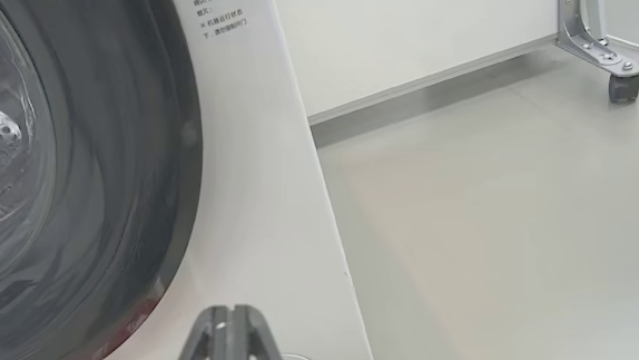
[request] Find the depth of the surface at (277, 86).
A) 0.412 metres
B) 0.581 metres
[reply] A
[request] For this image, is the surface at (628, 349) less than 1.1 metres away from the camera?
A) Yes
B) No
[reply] A
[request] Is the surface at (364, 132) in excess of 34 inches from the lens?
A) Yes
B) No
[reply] A
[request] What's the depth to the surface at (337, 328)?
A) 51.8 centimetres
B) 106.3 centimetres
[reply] A
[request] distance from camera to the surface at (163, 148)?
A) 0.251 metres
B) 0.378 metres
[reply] B
